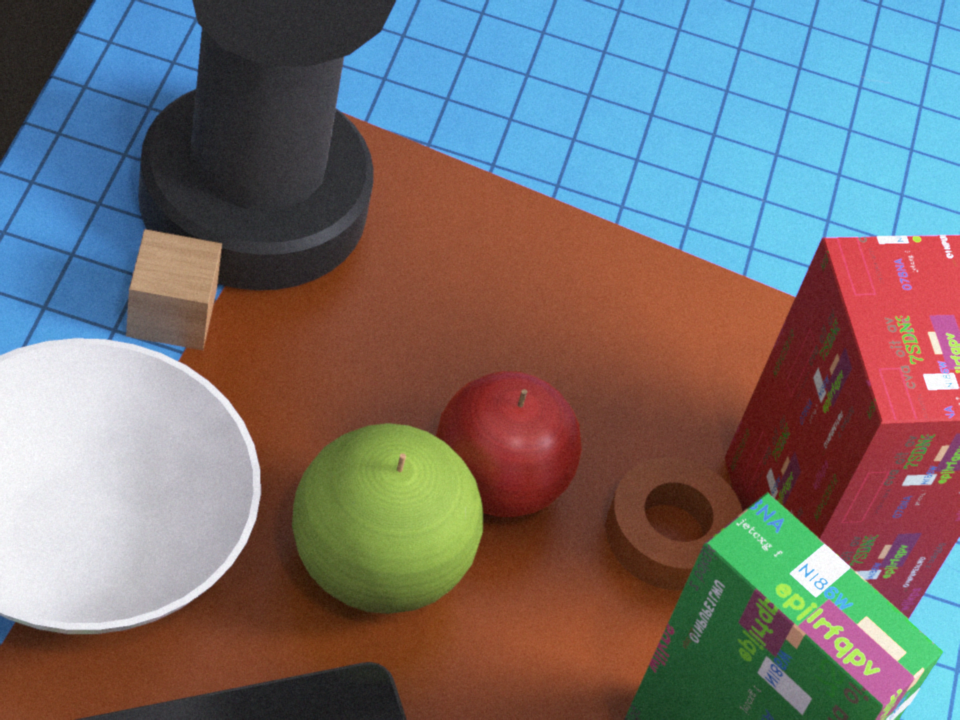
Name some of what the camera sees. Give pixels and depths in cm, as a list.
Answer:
- cube [173,289]: 102.5 cm

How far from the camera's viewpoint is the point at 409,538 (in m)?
0.930

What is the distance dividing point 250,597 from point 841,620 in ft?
0.906

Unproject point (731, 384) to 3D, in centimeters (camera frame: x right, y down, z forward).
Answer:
(12.2, 1.2, 109.2)

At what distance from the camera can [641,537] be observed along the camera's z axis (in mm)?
1006

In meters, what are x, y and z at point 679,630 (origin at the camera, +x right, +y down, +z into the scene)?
(0.078, 0.106, 0.882)

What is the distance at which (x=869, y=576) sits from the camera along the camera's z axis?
0.982 meters

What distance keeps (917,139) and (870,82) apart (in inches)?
1.76

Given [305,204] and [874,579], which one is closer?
[874,579]

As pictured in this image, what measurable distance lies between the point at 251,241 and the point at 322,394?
7.9 centimetres

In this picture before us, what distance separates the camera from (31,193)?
109.2cm

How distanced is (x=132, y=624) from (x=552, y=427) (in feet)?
0.671

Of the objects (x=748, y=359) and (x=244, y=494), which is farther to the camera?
(x=748, y=359)

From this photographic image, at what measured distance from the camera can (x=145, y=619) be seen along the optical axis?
0.909 meters

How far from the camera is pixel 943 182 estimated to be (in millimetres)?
1198

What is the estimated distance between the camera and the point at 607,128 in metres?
1.182

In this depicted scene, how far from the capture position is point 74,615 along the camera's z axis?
3.107 feet

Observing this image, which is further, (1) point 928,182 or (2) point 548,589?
(1) point 928,182
